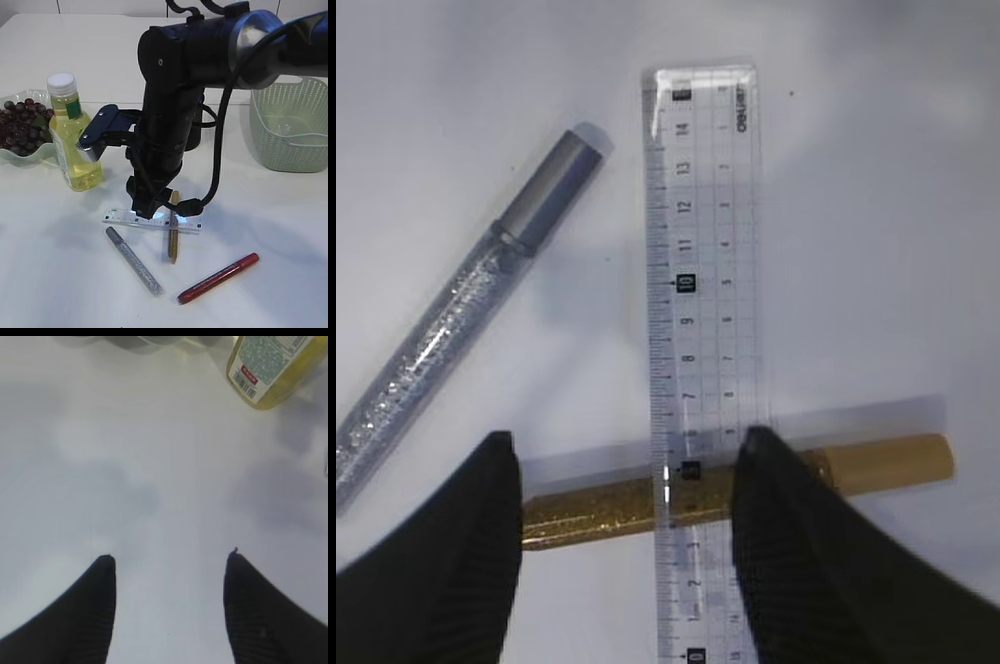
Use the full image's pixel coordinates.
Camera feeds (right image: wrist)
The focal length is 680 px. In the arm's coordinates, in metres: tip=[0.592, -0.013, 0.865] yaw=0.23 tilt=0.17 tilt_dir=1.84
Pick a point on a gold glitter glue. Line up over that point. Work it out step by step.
Gold glitter glue: at (601, 513)
Going straight down, the gripper lands at: (621, 334)
Offset right in the image ~ -0.006 m
Offset up in the image ~ -0.047 m
Image right, in the arm's axes = (cos(yaw), sin(yaw)) = (cos(0.23), sin(0.23)) = (0.974, 0.228)
Image up, in the arm's axes = (-sin(yaw), cos(yaw)) = (-0.228, 0.974)
Move = offset right * image right + offset up * image up = -0.006 * (0.974, 0.228) + (-0.047) * (-0.228, 0.974) = (0.005, -0.047) m
Target = tip + move = (0.592, -0.013) + (0.005, -0.047) = (0.597, -0.060) m
Length of the move = sqrt(0.005**2 + (-0.047)**2) = 0.047 m
Lined up before moving (within 0.02 m)? 0.047 >= 0.02, so no
